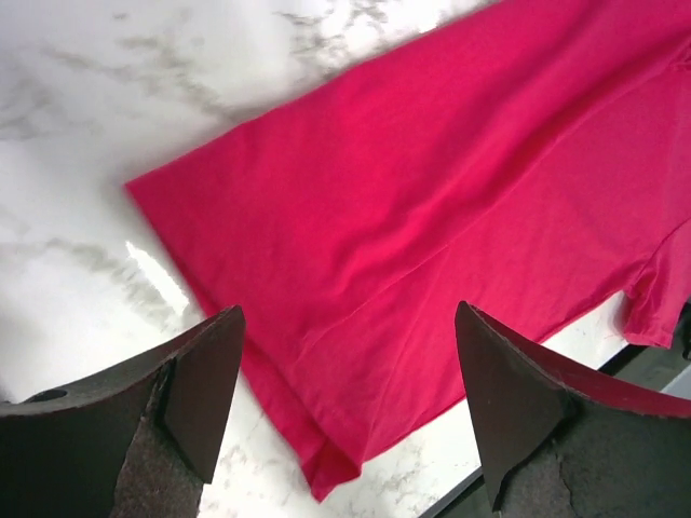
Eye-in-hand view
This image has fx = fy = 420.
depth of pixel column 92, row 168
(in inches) 8 in.
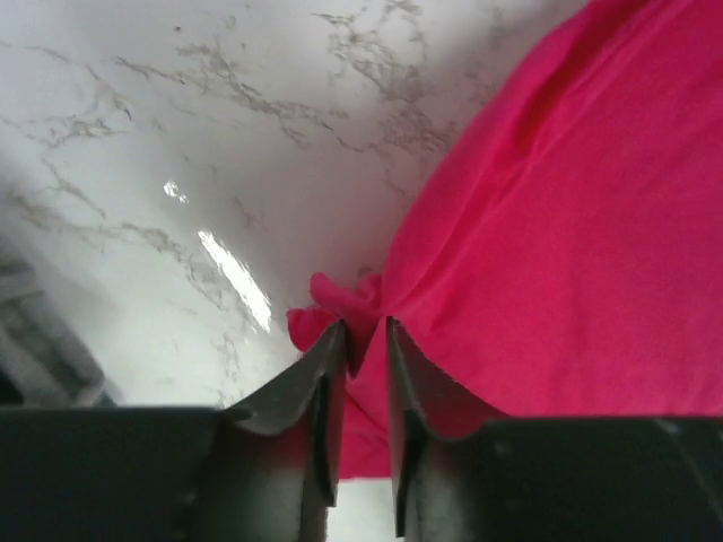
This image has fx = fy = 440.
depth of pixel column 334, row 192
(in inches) 11 in.
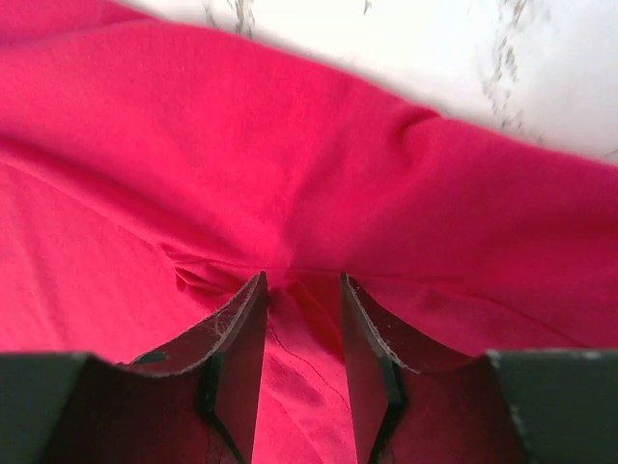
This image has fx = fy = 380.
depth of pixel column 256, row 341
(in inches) 5 in.
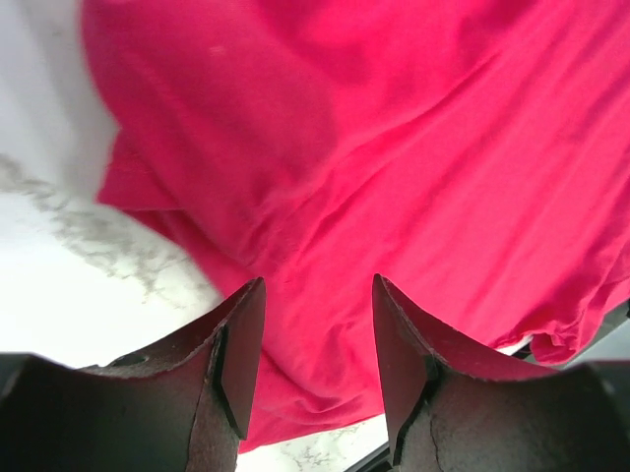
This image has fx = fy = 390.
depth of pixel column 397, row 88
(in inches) 7 in.
